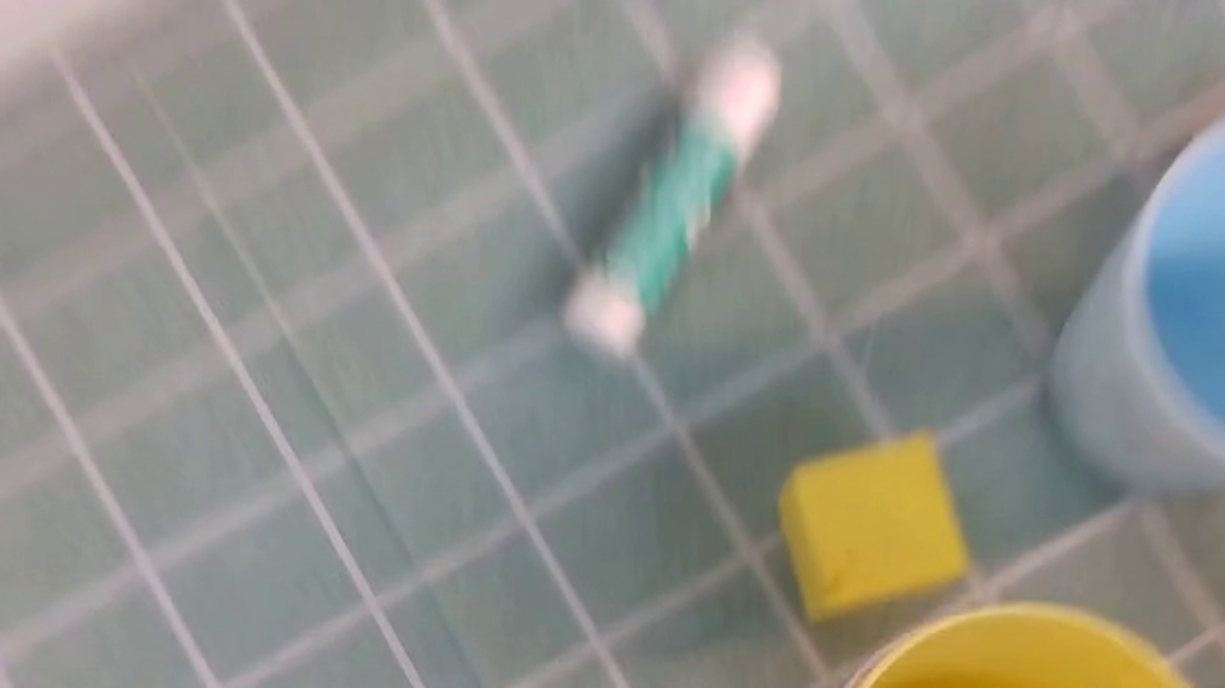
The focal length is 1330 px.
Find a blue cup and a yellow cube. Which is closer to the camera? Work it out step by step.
Blue cup: pixel (1153, 350), depth ≈ 28.4 cm
Yellow cube: pixel (865, 515), depth ≈ 32.4 cm
Depths: 28.4 < 32.4
Answer: blue cup
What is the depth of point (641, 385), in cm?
36.5
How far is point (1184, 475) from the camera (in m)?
0.32
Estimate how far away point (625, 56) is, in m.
0.37
